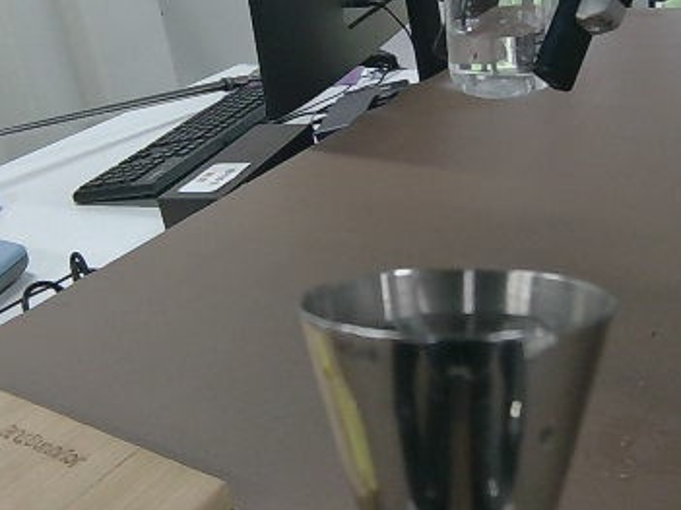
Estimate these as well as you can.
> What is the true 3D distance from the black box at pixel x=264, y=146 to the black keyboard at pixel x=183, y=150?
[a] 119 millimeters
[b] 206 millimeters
b
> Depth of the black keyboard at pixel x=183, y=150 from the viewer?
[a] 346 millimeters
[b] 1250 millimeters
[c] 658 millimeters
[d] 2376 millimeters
b
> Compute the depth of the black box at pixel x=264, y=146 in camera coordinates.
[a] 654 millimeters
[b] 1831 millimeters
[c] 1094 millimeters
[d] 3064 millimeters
c
